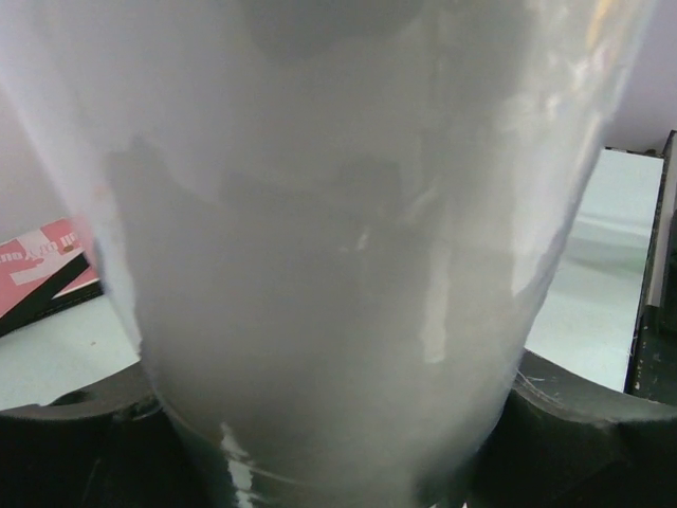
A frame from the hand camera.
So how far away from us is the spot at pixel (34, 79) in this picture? Somewhere near 4.8 cm.
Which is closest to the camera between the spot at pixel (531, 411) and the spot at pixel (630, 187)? The spot at pixel (531, 411) is closest.
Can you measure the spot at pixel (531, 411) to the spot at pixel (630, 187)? 60.9 cm
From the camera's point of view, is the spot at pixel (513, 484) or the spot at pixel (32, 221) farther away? Farther: the spot at pixel (32, 221)
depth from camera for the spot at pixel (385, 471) I'd estimate 6.8 cm.
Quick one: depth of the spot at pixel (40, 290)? It's roughly 50.8 cm from the lens.
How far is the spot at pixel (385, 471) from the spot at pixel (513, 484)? Looks like 2.8 cm.
